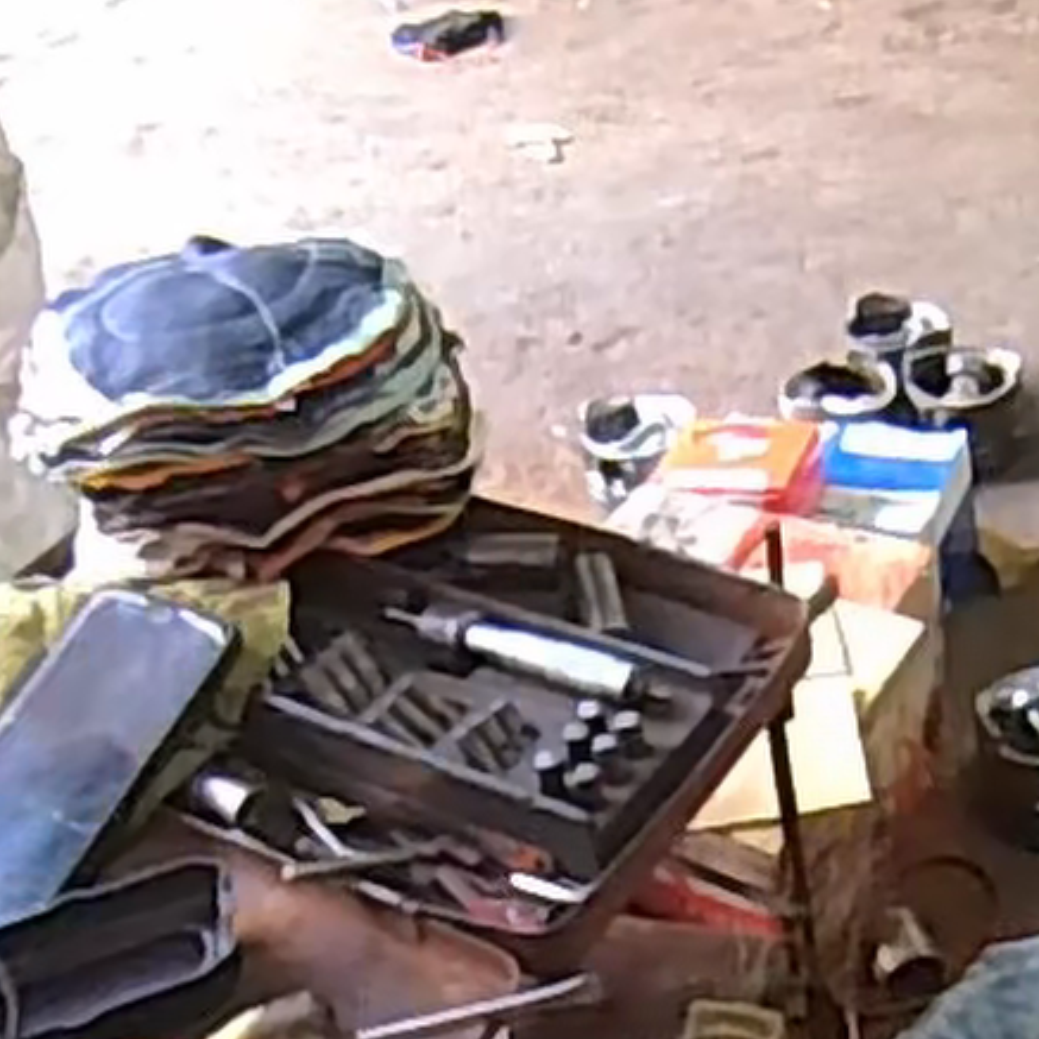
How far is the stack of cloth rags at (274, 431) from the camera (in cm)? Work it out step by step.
Edges: (12, 425), (479, 425)
True size: about 21.4 cm
Apparent size = 479 - 12 = 467 px
Focal length: about 1850 px
Depth = focal length * true size / apparent size = 1850 * 21.4 / 467 = 84.8 cm
